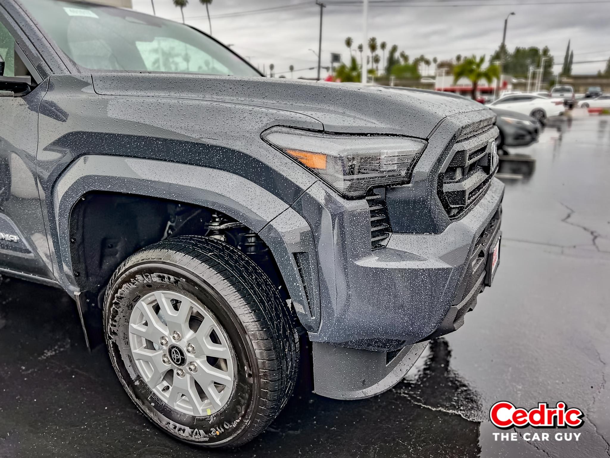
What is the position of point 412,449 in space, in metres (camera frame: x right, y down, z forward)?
(0.47, 0.96, 2.08)

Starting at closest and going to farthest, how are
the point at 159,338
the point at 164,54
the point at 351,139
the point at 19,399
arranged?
the point at 351,139
the point at 159,338
the point at 19,399
the point at 164,54

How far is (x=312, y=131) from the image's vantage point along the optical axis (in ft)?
5.46

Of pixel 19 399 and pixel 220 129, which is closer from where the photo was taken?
pixel 220 129

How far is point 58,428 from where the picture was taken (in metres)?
2.17

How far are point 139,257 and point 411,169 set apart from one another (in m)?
1.12

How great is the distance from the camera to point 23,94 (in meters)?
2.15

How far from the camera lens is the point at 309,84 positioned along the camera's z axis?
1.83 m

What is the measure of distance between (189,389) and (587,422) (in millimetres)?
1870

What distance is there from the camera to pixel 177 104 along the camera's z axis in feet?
5.96

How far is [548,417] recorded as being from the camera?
91.4 inches

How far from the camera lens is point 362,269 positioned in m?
1.62

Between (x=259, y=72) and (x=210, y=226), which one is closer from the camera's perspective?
(x=210, y=226)

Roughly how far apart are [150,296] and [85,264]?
1.50ft

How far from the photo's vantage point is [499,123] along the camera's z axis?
1036 centimetres

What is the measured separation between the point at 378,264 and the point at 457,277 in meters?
0.31

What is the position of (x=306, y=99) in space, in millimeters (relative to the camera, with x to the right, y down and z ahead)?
(5, -480, 1770)

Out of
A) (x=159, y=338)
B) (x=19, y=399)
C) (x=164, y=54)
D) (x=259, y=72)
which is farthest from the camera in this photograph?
(x=259, y=72)

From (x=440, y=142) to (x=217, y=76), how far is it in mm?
981

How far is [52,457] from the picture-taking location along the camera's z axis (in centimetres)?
198

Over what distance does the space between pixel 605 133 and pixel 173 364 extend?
19.4m

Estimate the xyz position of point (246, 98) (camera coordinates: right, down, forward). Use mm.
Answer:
(-221, -494, 1808)

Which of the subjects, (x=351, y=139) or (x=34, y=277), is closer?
(x=351, y=139)
